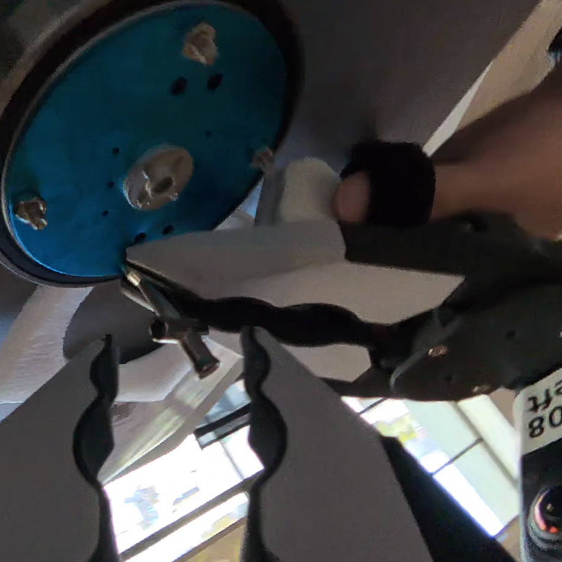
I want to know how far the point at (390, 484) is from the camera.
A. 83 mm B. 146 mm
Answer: A. 83 mm
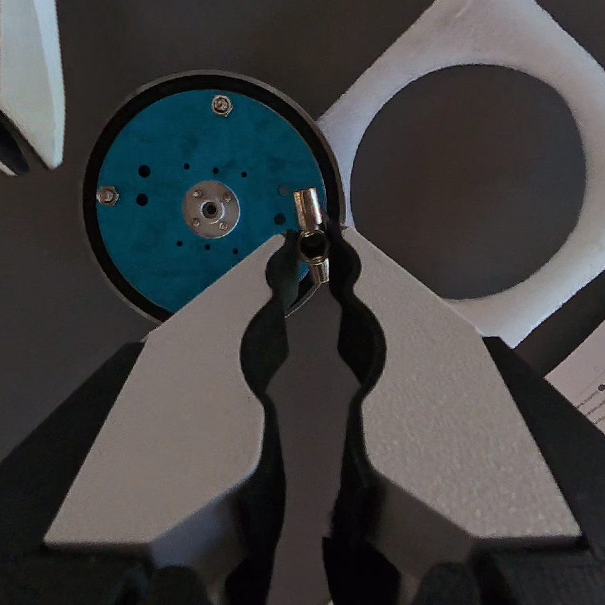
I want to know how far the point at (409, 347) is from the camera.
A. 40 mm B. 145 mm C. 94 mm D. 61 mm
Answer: C. 94 mm
